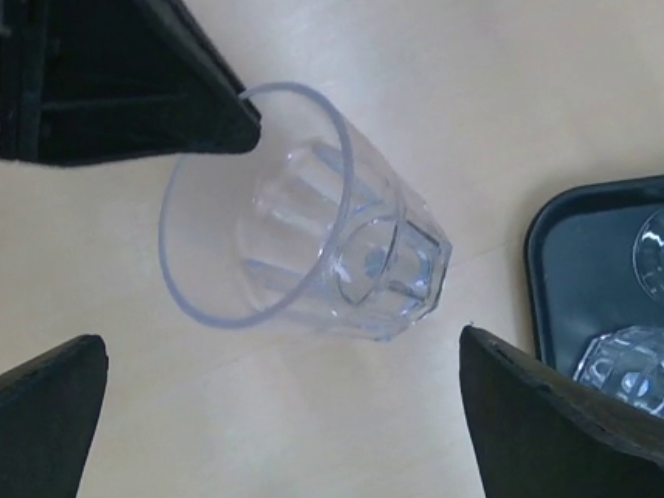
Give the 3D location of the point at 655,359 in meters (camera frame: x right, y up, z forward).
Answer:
(0.190, -0.065, 0.367)

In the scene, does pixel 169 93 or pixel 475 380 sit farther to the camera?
pixel 169 93

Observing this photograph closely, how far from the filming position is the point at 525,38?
0.370 meters

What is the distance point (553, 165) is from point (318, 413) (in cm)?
20.5

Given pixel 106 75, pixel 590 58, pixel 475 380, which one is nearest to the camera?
pixel 475 380

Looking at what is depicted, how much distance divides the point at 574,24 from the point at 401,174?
0.134 m

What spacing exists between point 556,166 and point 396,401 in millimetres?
170

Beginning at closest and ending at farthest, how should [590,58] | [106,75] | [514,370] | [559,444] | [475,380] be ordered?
[559,444], [514,370], [475,380], [106,75], [590,58]

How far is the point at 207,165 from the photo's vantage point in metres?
0.235

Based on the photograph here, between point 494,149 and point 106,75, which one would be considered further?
point 494,149

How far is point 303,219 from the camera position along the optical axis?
265 millimetres

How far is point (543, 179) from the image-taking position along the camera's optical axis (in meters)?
0.371

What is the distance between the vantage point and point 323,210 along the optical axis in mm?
265

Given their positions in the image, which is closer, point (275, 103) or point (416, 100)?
point (275, 103)

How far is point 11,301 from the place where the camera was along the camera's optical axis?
38.2 cm

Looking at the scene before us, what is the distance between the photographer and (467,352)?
5.64 inches

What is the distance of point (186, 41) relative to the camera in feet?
0.611

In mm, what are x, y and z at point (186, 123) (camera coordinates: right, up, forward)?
(-50, 43, 210)

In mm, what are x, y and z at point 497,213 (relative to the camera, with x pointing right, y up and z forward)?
(98, 21, 372)

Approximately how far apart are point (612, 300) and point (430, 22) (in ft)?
0.647

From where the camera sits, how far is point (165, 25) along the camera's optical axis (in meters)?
0.174

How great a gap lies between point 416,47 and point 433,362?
0.190 metres

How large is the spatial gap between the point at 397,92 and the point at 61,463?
0.305 meters
